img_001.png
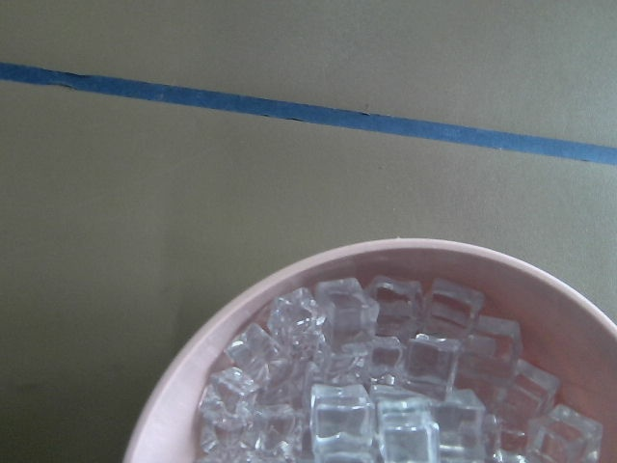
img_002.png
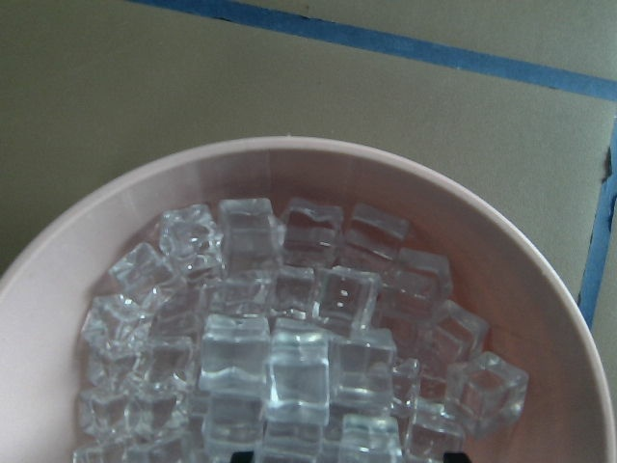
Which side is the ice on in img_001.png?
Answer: right
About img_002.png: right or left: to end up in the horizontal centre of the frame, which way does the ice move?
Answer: left
